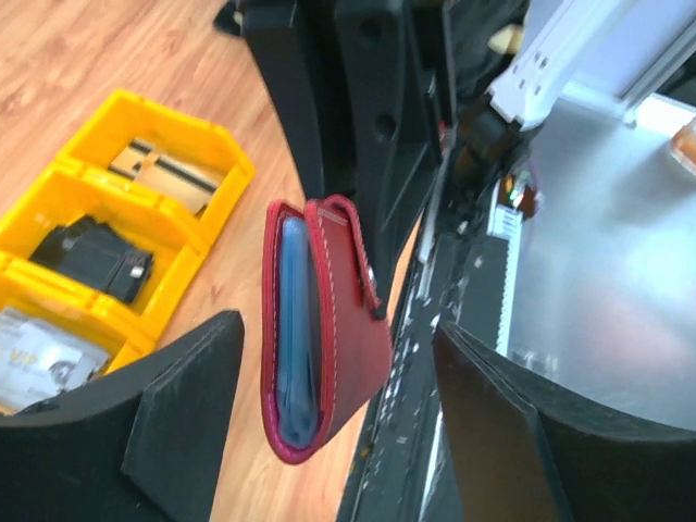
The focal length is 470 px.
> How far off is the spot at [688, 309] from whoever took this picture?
653 mm
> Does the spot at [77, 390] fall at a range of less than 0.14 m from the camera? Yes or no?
yes
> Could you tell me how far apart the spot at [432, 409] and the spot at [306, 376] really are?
413 mm
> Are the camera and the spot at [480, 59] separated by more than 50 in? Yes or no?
no
